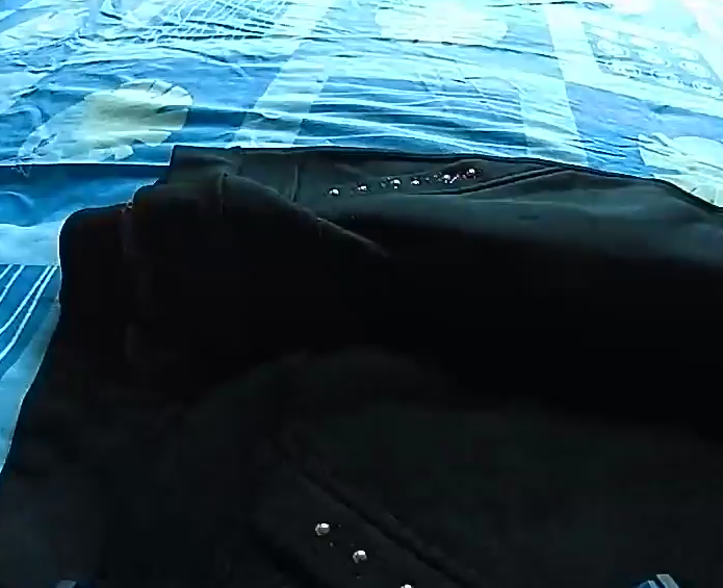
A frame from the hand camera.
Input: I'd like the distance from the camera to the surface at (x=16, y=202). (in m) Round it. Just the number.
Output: 0.37
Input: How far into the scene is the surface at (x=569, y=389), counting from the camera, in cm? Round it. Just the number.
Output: 25
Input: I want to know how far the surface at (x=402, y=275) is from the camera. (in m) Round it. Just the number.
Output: 0.26
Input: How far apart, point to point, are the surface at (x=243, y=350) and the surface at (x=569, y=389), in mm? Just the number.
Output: 132
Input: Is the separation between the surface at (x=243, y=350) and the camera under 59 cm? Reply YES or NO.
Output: YES
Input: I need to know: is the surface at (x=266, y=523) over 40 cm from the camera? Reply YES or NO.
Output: NO
